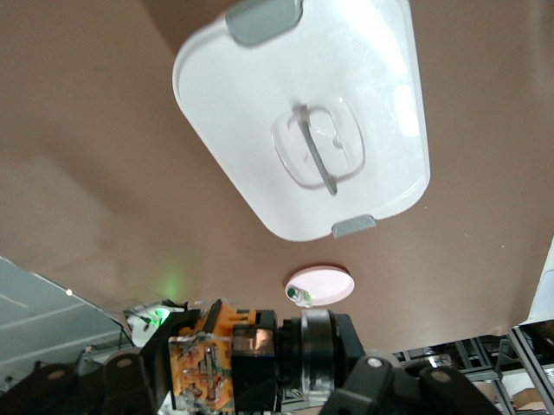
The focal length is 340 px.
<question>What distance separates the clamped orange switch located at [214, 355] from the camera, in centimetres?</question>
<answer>12.5 centimetres.</answer>
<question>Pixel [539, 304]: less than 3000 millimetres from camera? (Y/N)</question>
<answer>Y.</answer>
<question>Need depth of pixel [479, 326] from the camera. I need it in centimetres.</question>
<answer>118.8 centimetres.</answer>
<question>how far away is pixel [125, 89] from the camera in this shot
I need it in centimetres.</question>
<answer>48.3 centimetres.</answer>
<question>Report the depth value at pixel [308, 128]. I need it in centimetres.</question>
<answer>37.1 centimetres.</answer>
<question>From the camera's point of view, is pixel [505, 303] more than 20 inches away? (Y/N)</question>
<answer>Y.</answer>
